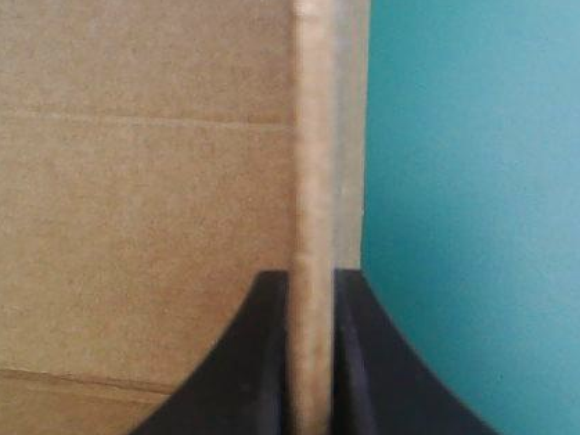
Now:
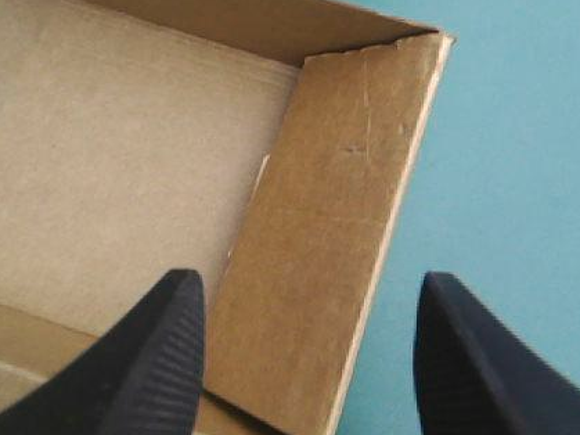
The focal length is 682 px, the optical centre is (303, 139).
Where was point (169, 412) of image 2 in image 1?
on the gripper
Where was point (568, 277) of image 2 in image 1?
[551, 262]
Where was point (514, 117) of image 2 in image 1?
[492, 105]
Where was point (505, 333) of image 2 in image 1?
on the gripper
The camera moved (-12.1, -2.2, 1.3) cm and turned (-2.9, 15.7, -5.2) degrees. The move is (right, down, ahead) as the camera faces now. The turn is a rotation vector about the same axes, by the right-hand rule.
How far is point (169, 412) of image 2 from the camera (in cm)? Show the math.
Match in image 1: it moves with the camera, so can't triangulate
Depth by eye ≈ 9.7 cm
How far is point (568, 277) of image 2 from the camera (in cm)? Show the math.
Match in image 1: (551, 262)
Lens distortion: small
Corrected for the turn = (551, 262) rotated by (2.9, -15.7, 5.2) degrees = (344, 233)
Disparity in x = 344 − 568 = -224 px
Pixels from centre = 344 − 303 = 41 px
Depth = (focal length × move right − pixels from centre × move ahead) / disparity = (682 × (-12.1) − 41 × 1.3) / (-224) = (-8252.2 − 53.3) / (-224) = -8305.5 / (-224) = 37.1 cm
